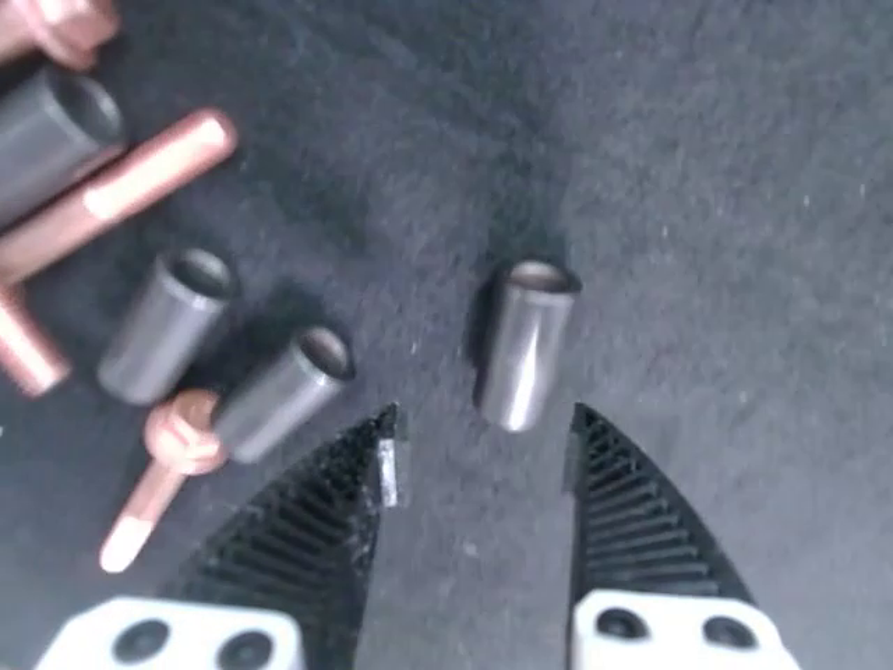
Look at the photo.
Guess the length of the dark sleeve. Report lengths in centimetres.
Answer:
3.9 centimeters
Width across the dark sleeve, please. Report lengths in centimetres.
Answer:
1.7 centimeters
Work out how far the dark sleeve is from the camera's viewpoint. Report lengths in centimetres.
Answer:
13.8 centimeters
